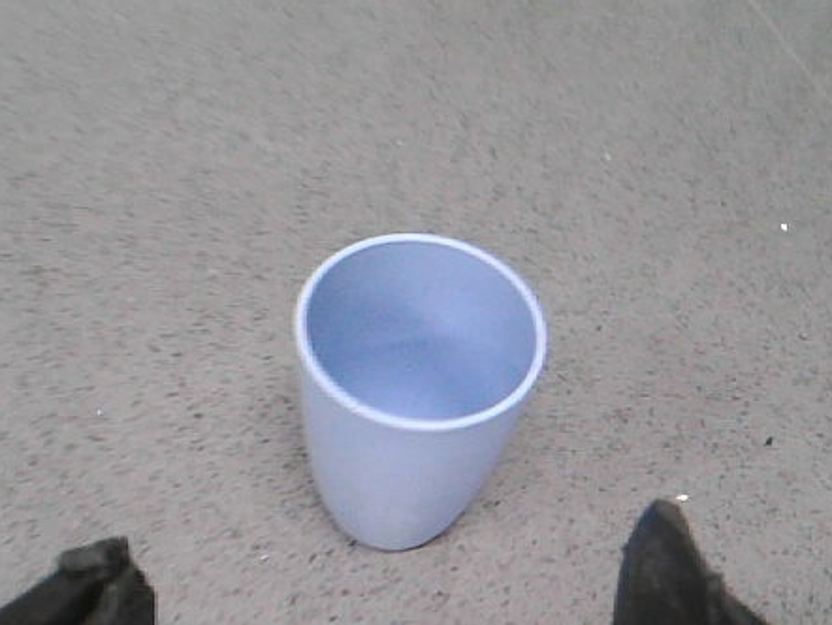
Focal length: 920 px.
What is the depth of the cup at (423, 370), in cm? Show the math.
Real size ≈ 10.9 cm
Opposite edges: (411, 234), (439, 532)
Apparent size = √((439 - 411)² + (532 - 234)²) = 299 px
Depth = focal length · real size / apparent size = 920 · 10.9 / 299 = 33.5 cm
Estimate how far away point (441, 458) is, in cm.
28.0
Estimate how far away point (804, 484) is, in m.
0.394
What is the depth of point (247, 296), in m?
0.424
